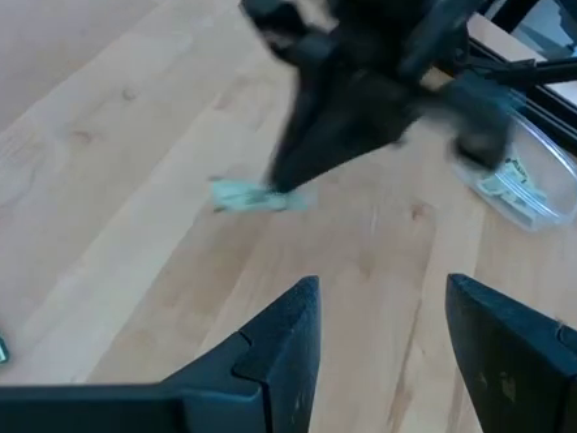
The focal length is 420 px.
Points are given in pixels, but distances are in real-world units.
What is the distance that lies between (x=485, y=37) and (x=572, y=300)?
1.205 feet

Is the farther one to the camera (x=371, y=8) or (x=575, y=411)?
(x=371, y=8)

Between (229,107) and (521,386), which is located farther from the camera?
(229,107)

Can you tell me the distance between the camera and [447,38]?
21.4cm

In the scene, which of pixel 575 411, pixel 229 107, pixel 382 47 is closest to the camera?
pixel 575 411

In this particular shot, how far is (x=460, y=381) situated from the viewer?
0.315 m

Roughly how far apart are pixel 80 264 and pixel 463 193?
1.105 ft

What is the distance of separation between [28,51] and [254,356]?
14.47 inches

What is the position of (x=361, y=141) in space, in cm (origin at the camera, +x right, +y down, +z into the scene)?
(4.2, -4.2, 23.6)

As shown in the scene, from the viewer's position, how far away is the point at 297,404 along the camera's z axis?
0.079 m

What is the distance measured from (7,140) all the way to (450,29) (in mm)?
293

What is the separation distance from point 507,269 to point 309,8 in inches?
13.96

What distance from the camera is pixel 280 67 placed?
1.368 feet

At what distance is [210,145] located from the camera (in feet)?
1.154

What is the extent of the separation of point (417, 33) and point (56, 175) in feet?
0.822

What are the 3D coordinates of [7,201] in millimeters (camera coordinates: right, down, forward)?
(-176, -10, 289)

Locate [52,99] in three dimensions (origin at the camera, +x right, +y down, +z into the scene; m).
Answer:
(-0.171, -0.086, 0.331)

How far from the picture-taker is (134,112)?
0.346 metres

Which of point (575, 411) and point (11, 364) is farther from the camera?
point (11, 364)

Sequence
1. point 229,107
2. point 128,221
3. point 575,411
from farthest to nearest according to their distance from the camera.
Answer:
point 229,107 → point 128,221 → point 575,411

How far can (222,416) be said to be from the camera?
0.148 feet

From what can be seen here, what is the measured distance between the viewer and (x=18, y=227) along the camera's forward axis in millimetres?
284

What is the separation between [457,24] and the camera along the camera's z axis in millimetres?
216
